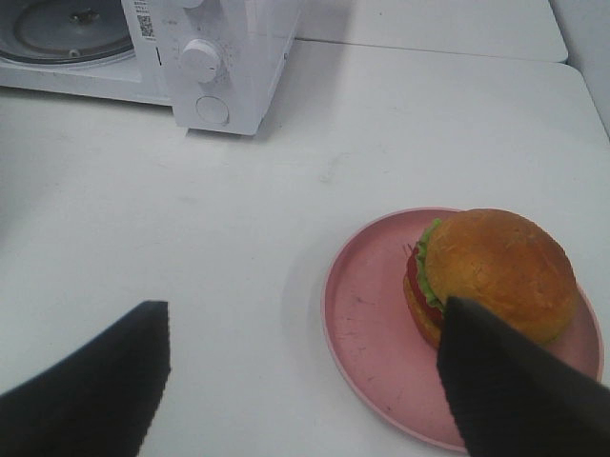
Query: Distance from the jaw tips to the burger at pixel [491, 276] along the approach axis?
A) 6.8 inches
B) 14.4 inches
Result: A
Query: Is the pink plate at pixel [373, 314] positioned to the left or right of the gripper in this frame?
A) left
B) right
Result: B
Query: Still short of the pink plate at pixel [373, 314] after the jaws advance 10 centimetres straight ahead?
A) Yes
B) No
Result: A
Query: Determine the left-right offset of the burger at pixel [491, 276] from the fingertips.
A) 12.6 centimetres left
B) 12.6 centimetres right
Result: B
